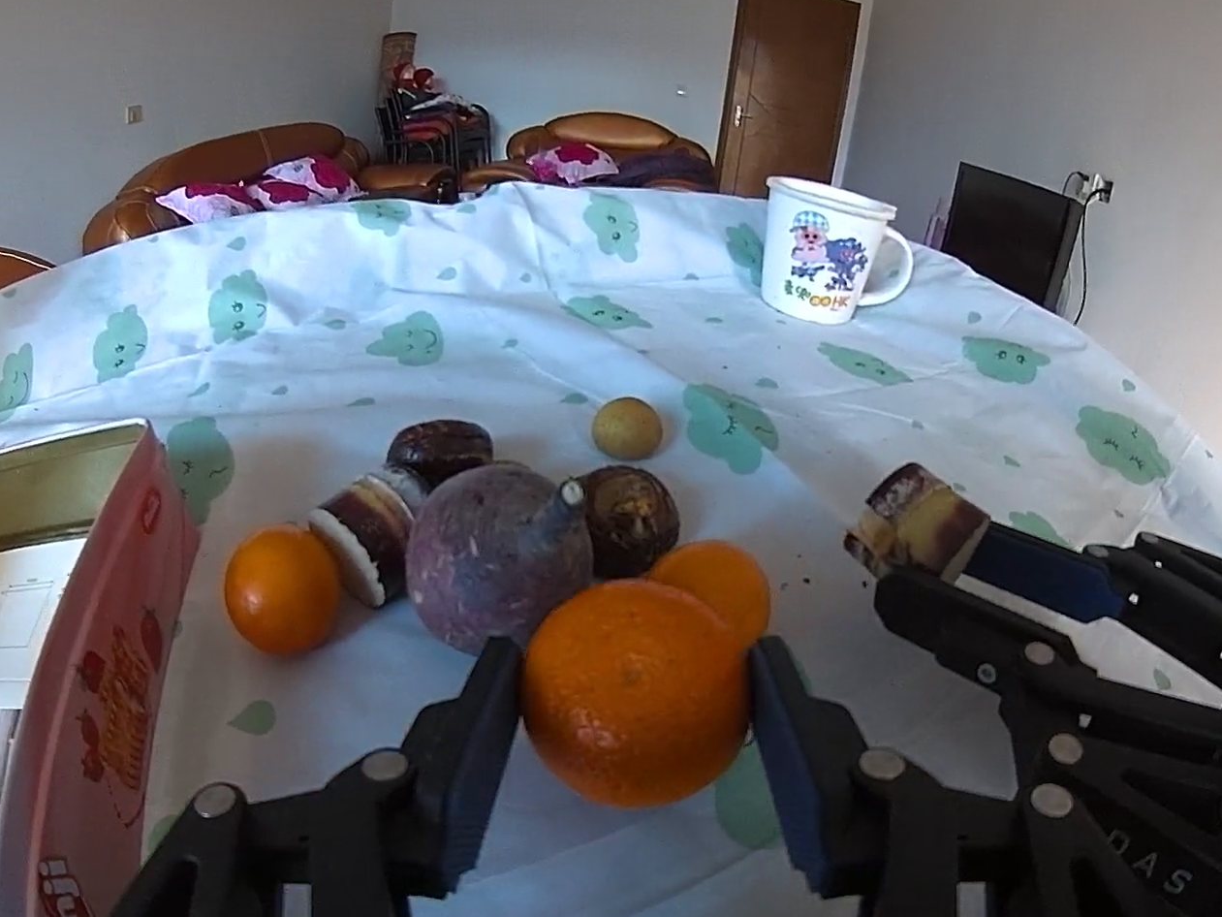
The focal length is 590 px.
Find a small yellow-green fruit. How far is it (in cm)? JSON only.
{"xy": [627, 426], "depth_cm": 23.0}
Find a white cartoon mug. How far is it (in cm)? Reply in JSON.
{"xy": [821, 252], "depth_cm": 37.7}
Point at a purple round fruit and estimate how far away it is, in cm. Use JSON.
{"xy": [496, 567], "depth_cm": 13.3}
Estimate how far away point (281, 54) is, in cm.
224.9
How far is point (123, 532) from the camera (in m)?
0.12
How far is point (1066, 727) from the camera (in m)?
0.09
